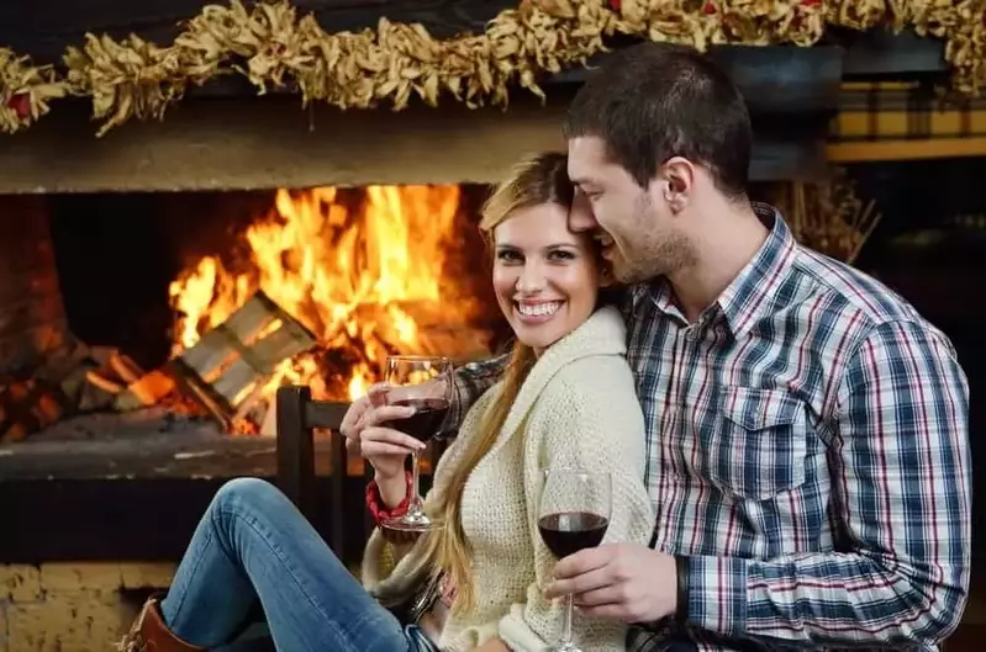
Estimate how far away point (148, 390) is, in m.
2.93
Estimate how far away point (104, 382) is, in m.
2.94
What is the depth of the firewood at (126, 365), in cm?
296.9
